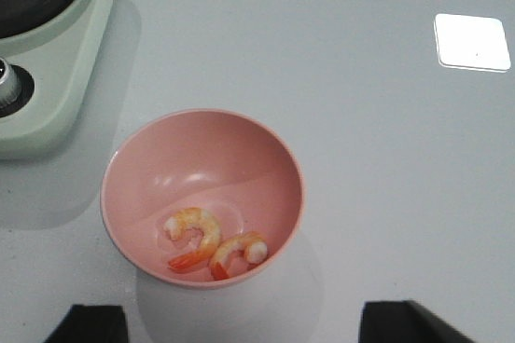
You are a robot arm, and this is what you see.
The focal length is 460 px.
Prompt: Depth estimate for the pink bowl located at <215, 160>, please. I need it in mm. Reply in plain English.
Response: The camera is separated from the pink bowl located at <215, 160> by 355 millimetres.

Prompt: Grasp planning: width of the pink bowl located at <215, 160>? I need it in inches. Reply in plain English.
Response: The estimated width of the pink bowl located at <215, 160> is 5.2 inches.

